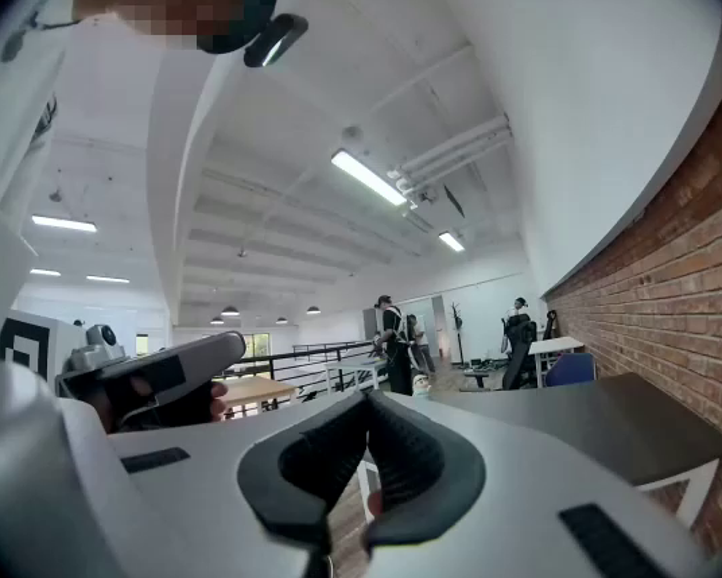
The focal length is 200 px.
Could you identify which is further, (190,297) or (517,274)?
(190,297)

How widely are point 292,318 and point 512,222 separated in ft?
23.932

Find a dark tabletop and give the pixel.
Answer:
(606, 415)

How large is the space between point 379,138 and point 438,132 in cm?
75.0

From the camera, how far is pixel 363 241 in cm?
573.2

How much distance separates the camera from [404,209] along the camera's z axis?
298.6cm

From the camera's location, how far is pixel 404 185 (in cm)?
233.6

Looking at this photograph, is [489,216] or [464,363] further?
[464,363]

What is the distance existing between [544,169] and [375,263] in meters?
6.157

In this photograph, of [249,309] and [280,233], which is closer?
[280,233]

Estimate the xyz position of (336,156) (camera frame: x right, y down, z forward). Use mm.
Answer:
(-271, -1398, 1955)

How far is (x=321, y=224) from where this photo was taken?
14.982ft

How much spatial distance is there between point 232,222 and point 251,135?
2.459 m

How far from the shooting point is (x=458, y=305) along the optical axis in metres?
5.687

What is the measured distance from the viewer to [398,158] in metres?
2.561

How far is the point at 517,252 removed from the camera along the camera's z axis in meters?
4.663

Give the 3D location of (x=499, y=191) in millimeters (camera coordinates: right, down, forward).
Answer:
(2445, -1749, 3035)

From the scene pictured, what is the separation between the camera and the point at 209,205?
323.6 cm
